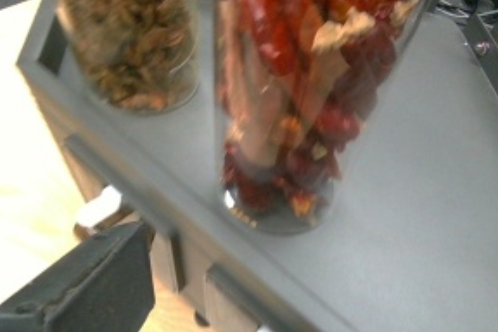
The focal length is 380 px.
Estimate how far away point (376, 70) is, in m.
0.117
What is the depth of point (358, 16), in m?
0.100
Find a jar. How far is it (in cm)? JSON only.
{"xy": [132, 35], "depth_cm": 17.2}
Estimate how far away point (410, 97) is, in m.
0.253
